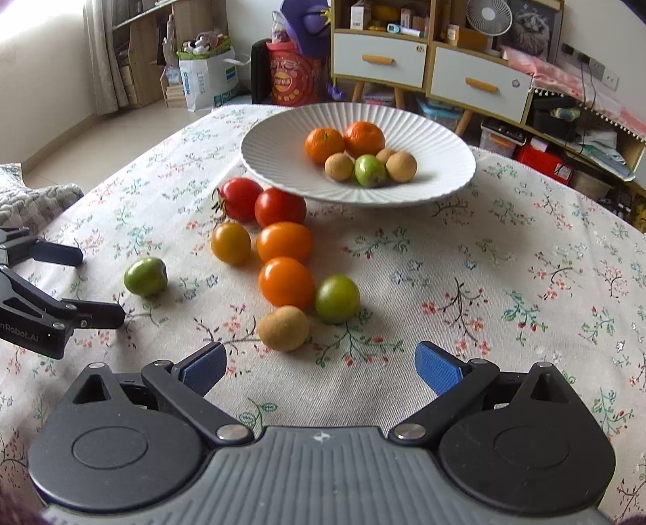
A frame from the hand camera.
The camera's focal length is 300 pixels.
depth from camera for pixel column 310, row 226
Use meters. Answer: 0.229 m
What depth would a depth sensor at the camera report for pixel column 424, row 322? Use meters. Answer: 0.174 m
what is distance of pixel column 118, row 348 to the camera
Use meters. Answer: 0.163 m
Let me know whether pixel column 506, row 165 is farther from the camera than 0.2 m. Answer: yes
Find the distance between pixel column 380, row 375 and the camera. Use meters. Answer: 0.156 m
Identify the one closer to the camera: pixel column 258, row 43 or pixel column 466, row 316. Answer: pixel column 466, row 316
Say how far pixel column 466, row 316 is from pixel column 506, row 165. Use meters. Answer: 0.240 m
